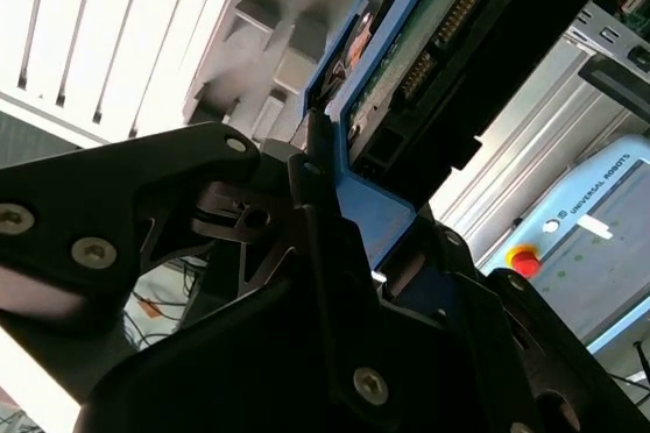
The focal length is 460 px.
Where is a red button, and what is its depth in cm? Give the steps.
Position in the image: (524, 262)
Endpoints: (517, 254), (536, 274)
Size in pixels = √((536 - 517)² + (274 - 254)²) = 28 px
Real size ≈ 3.1 cm
Distance from the camera = focal length × real size / size in pixels = 460 × 3.1 / 28 = 50.9 cm
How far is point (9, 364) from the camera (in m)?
0.067
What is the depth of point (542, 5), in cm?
10.8
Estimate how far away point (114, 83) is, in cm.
47.1
